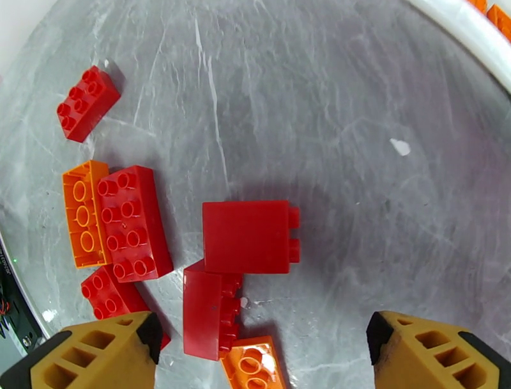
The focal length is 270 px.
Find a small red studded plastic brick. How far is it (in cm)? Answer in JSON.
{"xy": [210, 302], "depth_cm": 11.6}
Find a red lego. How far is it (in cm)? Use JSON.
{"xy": [247, 239], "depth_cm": 11.4}
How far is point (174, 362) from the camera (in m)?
0.15
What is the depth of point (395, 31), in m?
0.14
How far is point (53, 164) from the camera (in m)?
0.17
